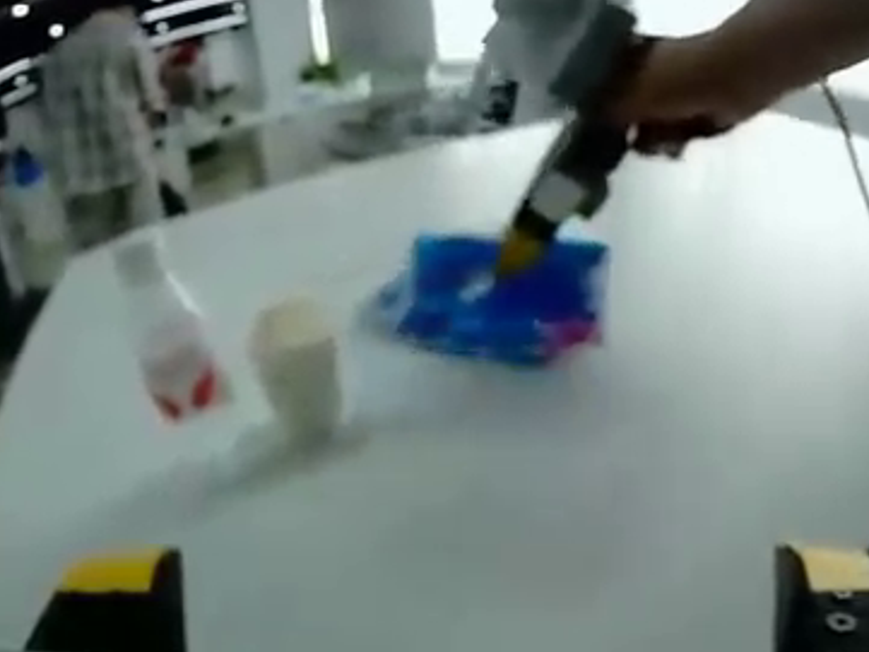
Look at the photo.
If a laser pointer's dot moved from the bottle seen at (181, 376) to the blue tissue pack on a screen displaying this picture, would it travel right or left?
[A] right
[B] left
[A] right
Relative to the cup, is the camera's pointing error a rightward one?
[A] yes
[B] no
[A] yes
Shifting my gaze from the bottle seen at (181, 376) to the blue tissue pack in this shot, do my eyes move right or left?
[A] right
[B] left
[A] right
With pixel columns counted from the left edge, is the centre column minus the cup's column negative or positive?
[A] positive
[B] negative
[A] positive
